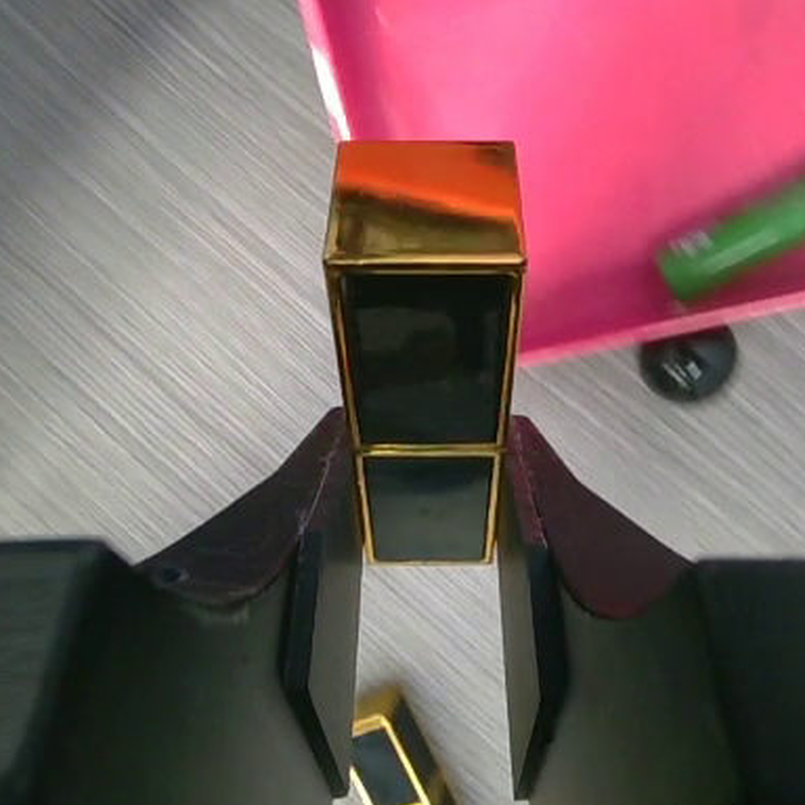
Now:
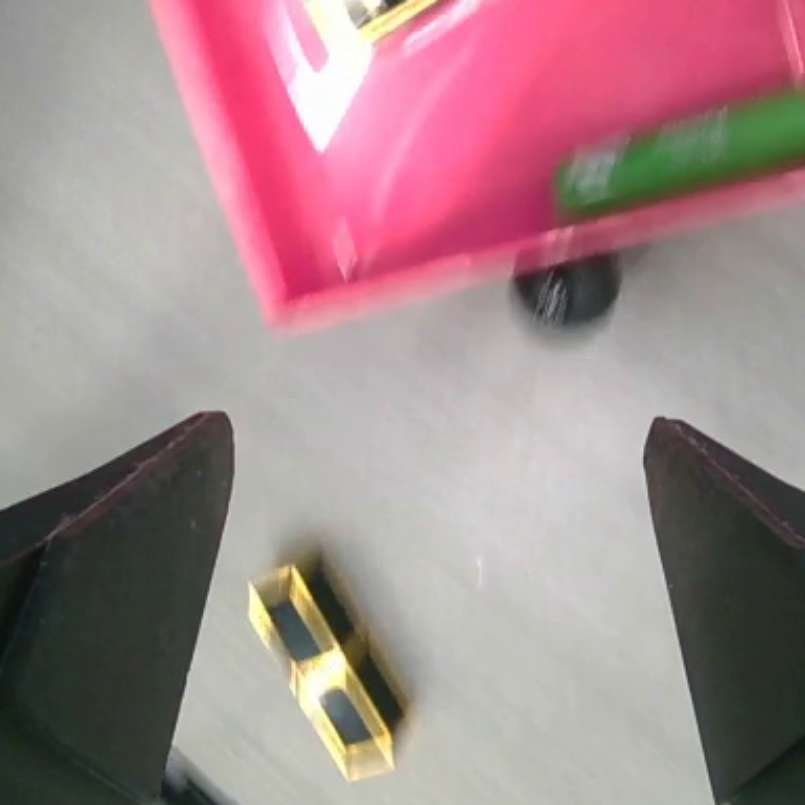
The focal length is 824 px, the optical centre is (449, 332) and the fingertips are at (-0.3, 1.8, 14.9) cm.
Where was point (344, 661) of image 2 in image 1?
out of view
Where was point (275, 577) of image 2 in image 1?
[364, 723]
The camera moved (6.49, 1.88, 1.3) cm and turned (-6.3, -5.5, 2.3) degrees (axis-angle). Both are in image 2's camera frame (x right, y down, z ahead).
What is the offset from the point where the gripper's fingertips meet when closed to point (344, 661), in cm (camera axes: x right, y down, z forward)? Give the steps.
Match in image 1: out of view, so can't triangulate
Depth ~ 30.1 cm
Right of the camera = (x - centre x) * depth / focal length = (344 - 449) * 30.1 / 824 = -3.8 cm
Down from the camera = (y - centre y) * depth / focal length = (661 - 332) * 30.1 / 824 = 12.0 cm
Offset = (right, down, depth) - fingertips = (-3.8, 12.0, 30.1) - (-0.3, 1.8, 14.9) = (-3.5, 10.2, 15.2) cm
Is that point where the fingertips would close? no
